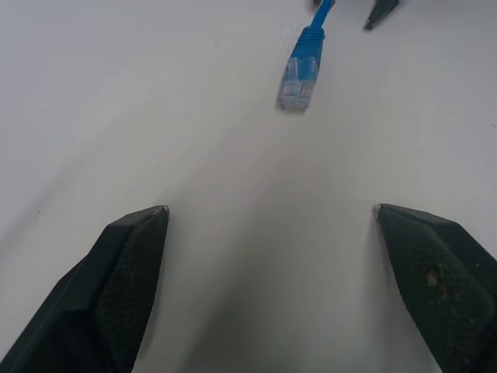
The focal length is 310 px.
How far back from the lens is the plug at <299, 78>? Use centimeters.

Approximately 12.2 centimeters.

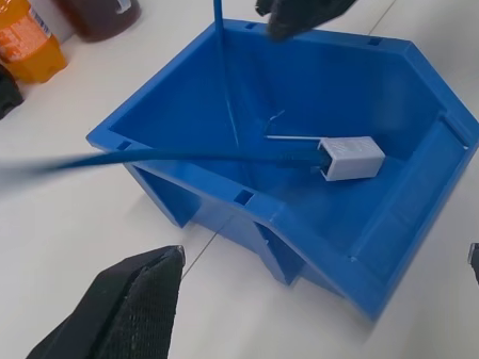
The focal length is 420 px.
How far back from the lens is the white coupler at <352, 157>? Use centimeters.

Approximately 24.9 centimeters.

